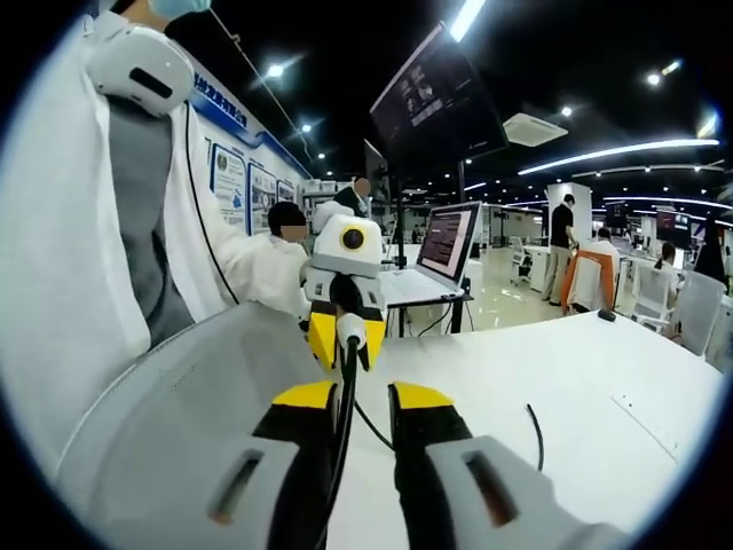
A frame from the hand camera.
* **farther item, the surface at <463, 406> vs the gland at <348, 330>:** the surface at <463, 406>
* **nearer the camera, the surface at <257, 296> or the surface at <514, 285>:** the surface at <257, 296>
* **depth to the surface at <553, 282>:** 281 centimetres
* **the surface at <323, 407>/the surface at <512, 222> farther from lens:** the surface at <512, 222>
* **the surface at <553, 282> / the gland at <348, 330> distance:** 385 centimetres
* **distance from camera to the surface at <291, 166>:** 382 centimetres
